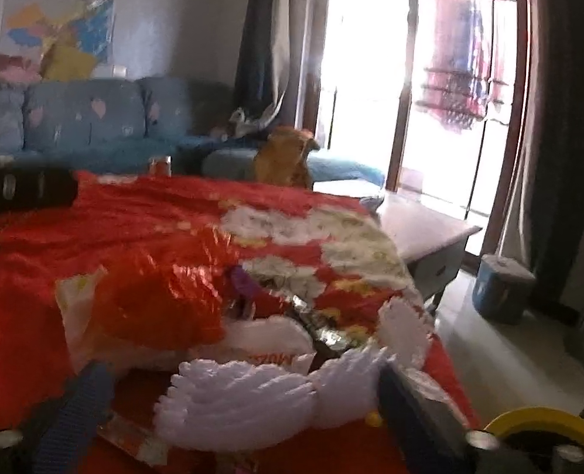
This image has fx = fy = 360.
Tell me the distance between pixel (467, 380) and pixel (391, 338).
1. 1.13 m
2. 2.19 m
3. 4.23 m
1. 1.13 m
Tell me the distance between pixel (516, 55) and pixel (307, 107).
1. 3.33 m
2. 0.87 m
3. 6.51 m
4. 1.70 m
4. 1.70 m
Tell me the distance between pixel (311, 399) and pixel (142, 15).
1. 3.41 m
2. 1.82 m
1. 3.41 m
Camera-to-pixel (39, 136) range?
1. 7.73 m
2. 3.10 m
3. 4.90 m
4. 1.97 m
4. 1.97 m
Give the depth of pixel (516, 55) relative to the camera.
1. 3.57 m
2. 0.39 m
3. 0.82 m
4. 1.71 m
4. 1.71 m
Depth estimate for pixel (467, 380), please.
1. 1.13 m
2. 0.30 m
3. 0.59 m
1. 1.13 m
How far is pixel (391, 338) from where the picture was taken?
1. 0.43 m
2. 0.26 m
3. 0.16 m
2. 0.26 m
